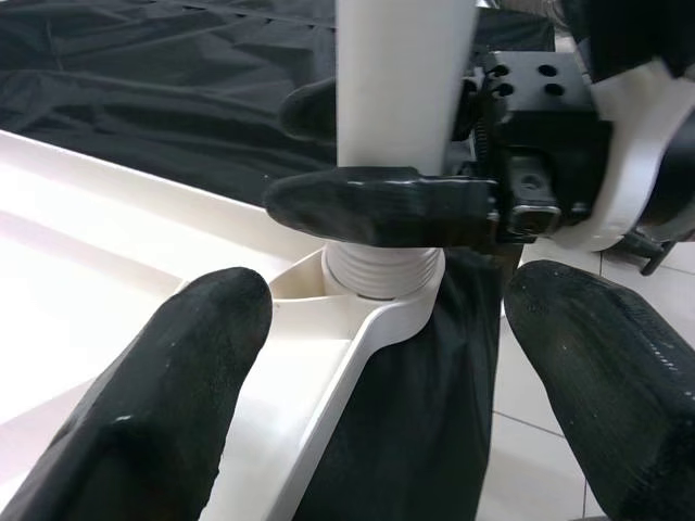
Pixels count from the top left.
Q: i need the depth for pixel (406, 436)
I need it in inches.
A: 6.5 inches.
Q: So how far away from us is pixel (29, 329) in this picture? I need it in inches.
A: 7.6 inches.
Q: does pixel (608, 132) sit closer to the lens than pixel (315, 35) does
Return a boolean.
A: True
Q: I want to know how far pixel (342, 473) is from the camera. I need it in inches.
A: 6.1 inches.
